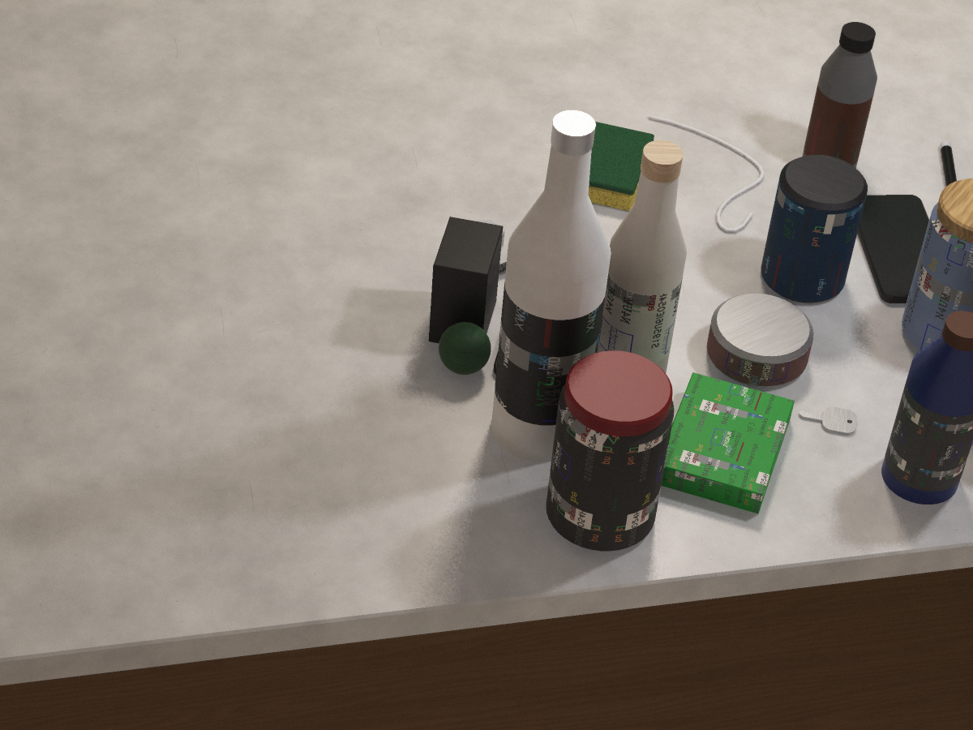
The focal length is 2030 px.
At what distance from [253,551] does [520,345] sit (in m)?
0.251

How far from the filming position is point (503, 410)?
1.581 m

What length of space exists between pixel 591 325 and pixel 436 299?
186mm

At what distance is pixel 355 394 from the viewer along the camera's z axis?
1639 mm

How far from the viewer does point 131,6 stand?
79.38 inches

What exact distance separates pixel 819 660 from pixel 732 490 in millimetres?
834

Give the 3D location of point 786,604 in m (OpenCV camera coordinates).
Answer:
(0.354, 0.282, 2.395)

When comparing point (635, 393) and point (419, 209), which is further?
point (419, 209)

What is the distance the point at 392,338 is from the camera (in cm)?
169.0

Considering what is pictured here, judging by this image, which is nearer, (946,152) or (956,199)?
(956,199)

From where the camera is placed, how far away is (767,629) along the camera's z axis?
7.763 ft

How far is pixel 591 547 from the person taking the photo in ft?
5.000

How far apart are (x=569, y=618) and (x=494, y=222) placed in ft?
2.358

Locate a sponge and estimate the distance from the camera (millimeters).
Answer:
[616,165], 1839 millimeters

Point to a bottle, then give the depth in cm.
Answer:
(934, 418), 152.9 cm

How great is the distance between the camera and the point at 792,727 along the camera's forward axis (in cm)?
226.6

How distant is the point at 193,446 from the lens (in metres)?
1.585

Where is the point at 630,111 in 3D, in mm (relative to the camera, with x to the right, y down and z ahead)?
(137, -242, 1942)
